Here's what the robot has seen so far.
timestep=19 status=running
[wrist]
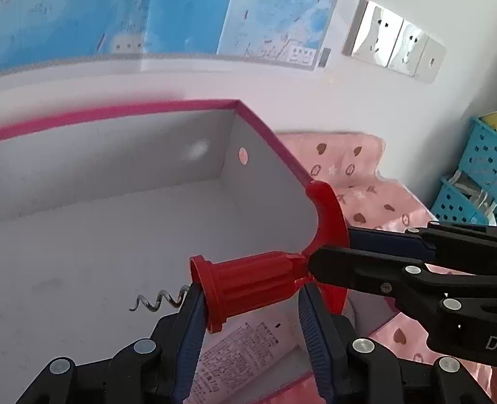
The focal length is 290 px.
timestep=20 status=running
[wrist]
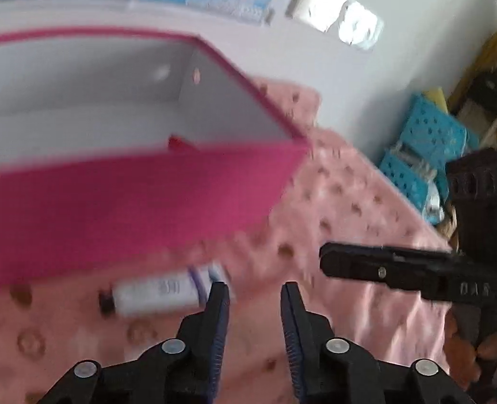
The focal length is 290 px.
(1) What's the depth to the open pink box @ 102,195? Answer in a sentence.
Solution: That's 15.0 centimetres.
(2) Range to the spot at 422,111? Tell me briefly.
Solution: Looks like 76.4 centimetres.
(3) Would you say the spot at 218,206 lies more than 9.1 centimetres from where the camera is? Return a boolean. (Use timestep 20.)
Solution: True
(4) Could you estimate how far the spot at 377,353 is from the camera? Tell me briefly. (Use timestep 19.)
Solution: Maybe 7.0 centimetres.
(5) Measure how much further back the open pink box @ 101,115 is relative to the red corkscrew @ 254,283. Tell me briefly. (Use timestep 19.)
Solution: 10.0 centimetres, approximately.
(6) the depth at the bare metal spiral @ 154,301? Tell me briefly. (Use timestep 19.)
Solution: Around 22.3 centimetres.
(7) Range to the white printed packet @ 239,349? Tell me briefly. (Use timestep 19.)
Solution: Estimated at 19.8 centimetres.
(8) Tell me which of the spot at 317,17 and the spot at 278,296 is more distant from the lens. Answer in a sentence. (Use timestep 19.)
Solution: The spot at 317,17 is deeper.
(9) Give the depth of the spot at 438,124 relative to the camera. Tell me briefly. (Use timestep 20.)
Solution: Somewhere near 72.7 centimetres.
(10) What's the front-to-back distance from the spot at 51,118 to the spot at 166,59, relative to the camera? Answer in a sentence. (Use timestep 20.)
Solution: I'd say 5.8 centimetres.
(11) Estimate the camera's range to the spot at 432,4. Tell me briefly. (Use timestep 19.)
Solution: Depth: 32.0 centimetres.
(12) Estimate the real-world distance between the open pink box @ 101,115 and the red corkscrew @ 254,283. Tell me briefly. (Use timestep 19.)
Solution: ~19.7 centimetres
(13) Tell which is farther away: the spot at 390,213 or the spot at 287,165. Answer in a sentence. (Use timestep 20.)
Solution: The spot at 390,213 is the farther one.
